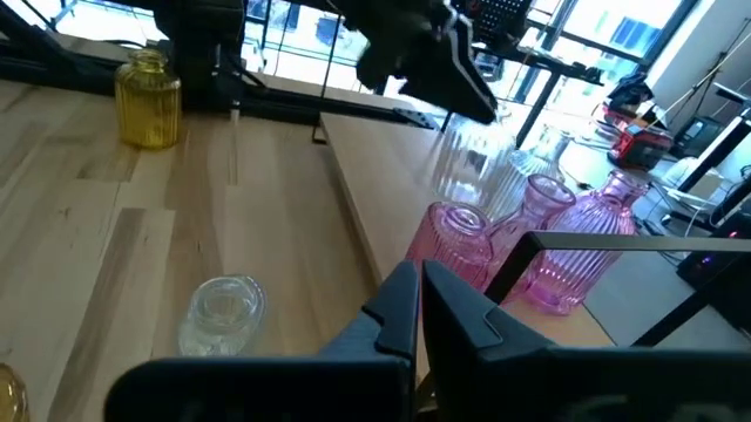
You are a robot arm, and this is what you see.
Query: If a vertical crop line were drawn between the amber vase located at column 147, row 88 and the pink vase located at column 567, row 273, which side, left or right, should you keep to retain the amber vase located at column 147, row 88?
A. left
B. right
Result: A
Query: If the arm is centered on the pink vase located at column 567, row 273 and needs to be centered on the amber vase located at column 147, row 88, does it move left or right in the camera view?
A. left
B. right
Result: A
